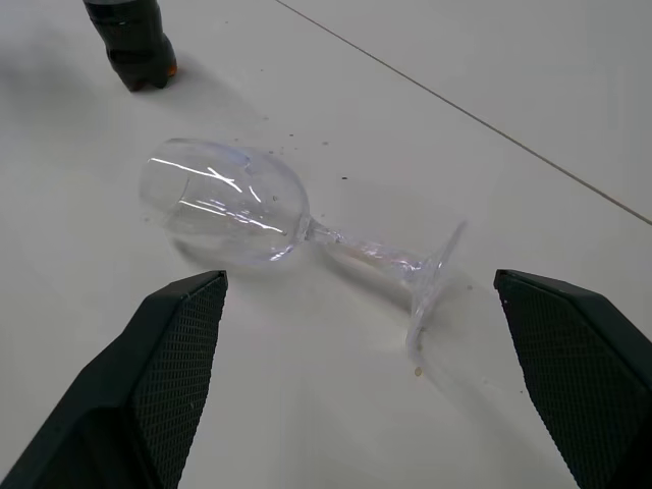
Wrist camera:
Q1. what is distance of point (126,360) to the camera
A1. 6.2 cm.

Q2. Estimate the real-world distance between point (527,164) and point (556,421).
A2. 24.8 cm.

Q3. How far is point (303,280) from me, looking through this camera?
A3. 22.9 cm.

